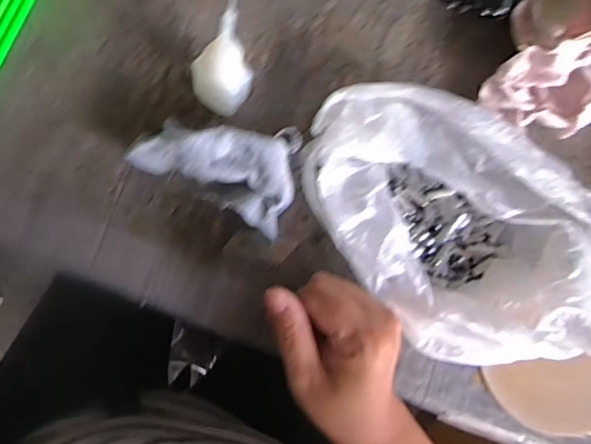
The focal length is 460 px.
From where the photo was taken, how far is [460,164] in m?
0.323

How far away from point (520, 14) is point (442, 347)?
0.771 ft

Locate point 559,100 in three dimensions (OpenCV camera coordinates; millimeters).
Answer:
(183, -88, 355)

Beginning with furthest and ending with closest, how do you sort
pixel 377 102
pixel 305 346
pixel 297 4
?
pixel 297 4, pixel 377 102, pixel 305 346

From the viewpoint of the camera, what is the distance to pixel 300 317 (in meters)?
0.270

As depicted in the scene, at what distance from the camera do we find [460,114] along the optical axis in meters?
0.299

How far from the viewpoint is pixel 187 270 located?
31.6cm

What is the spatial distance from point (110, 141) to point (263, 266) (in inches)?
5.56

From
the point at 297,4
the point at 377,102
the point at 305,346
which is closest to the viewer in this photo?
the point at 305,346

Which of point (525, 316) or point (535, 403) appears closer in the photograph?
point (525, 316)

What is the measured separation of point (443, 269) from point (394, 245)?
4.5 centimetres

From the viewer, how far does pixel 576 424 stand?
0.359m

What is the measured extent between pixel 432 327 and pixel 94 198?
241 millimetres

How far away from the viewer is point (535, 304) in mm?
316

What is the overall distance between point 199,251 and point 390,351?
0.446ft

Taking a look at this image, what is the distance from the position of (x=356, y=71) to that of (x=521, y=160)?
12.3cm

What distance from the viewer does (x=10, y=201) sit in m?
0.295

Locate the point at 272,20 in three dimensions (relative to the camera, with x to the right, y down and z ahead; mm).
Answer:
(-19, -152, 333)

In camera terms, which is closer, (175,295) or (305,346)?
(305,346)

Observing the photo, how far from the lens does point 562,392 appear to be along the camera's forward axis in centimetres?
35.6

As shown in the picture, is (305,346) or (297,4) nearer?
(305,346)

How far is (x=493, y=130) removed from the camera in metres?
0.300

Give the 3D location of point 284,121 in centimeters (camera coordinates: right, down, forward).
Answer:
(-1.0, -7.4, 33.4)
